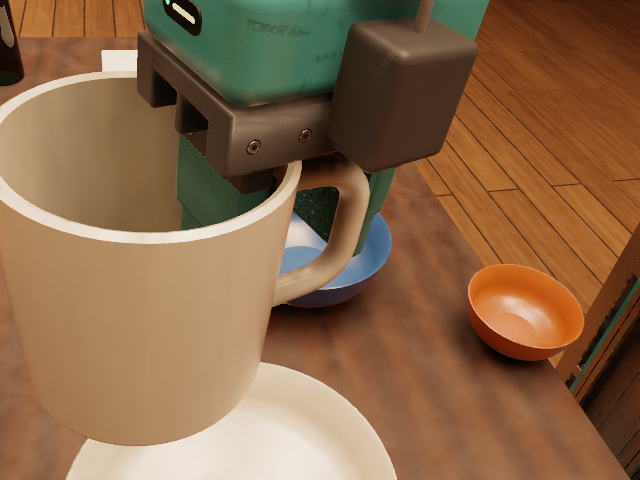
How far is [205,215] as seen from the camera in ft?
0.672

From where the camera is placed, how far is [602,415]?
1072mm

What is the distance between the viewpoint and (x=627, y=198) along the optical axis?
2.322 m

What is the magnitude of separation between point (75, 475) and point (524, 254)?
5.824 feet

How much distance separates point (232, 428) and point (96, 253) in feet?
1.353

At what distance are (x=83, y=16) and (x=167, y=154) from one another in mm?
3219

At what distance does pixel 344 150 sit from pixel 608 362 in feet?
3.249

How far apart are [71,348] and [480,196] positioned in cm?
216.2

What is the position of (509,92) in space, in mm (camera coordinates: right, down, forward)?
(908, -707, 2922)

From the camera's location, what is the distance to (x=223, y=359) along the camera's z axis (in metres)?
0.186

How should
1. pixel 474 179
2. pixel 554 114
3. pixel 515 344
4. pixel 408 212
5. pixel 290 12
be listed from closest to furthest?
pixel 290 12 → pixel 515 344 → pixel 408 212 → pixel 474 179 → pixel 554 114

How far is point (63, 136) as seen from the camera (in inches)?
7.81

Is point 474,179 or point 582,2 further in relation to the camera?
point 582,2

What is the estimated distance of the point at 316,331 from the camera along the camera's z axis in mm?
638

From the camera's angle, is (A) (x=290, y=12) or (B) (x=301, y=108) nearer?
(A) (x=290, y=12)

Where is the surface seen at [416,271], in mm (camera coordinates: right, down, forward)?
(115, 38, 727)

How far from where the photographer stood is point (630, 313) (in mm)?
946

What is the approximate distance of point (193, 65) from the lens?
0.522 feet

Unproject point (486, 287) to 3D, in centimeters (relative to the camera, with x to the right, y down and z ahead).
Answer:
(18.6, 5.3, 68.1)

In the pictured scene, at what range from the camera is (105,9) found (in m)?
3.135

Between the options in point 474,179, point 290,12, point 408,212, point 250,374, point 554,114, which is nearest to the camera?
point 290,12

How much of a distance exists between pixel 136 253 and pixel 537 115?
2879 millimetres
